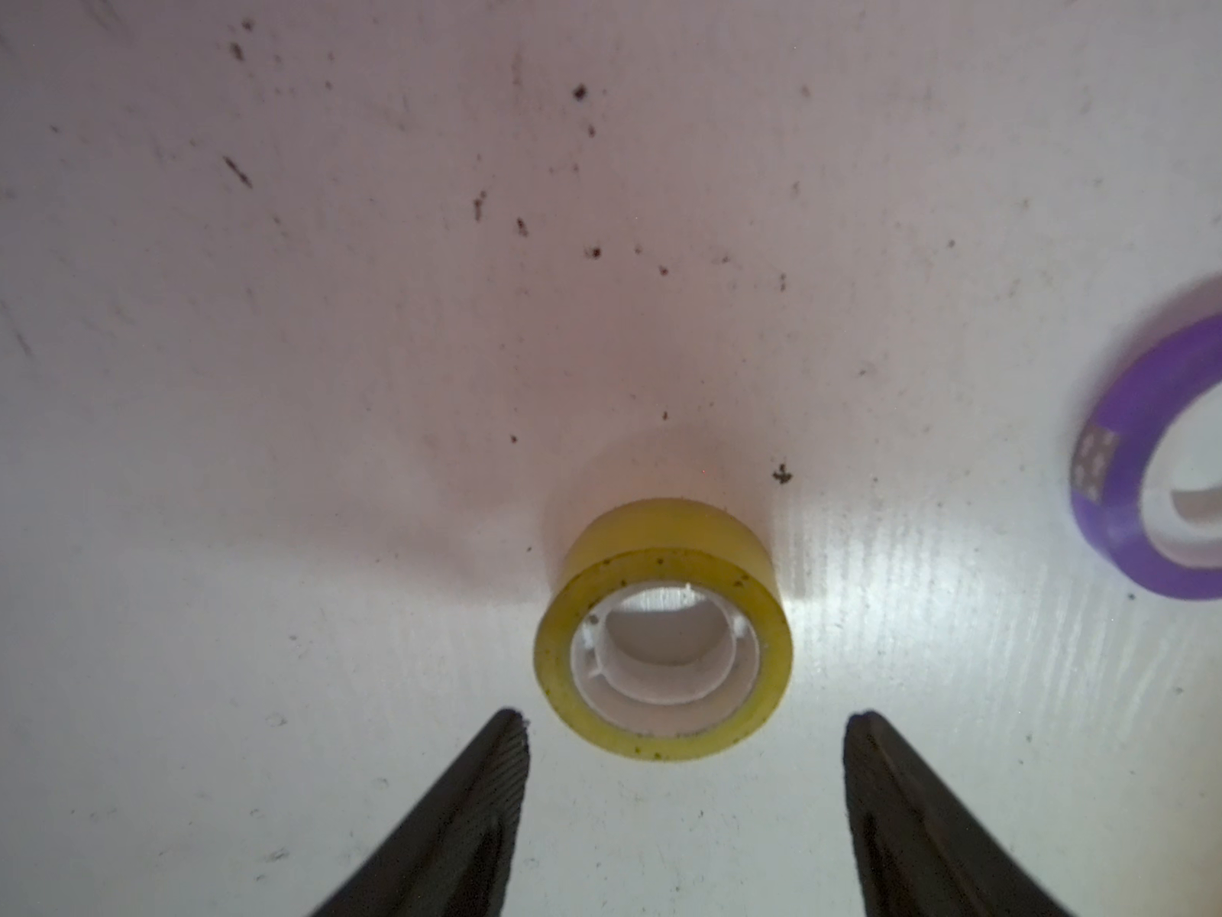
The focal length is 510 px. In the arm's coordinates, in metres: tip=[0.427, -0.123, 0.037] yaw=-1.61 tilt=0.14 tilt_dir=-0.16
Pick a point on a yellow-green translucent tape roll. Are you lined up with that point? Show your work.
Yellow-green translucent tape roll: pixel (662, 647)
Spot straight below the gripper: (679, 697)
Error right in the image ≈ -0.003 m
Error up in the image ≈ 0.001 m
Image right, in the arm's axes = (cos(yaw), sin(yaw)) = (cos(-1.61), sin(-1.61)) = (-0.039, -0.999)
Image up, in the arm's axes = (-sin(yaw), cos(yaw)) = (0.999, -0.039)
Move = error right · image right + error up · image up = -0.003 · (-0.039, -0.999) + 0.001 · (0.999, -0.039) = (0.001, 0.003) m
New position = tip + move = (0.427, -0.123) + (0.001, 0.003) = (0.428, -0.120) m
Distance to move = √(0.001² + 0.003²) = 0.003 m
Lined up (within 0.02 m)? 0.003 < 0.02, so yes
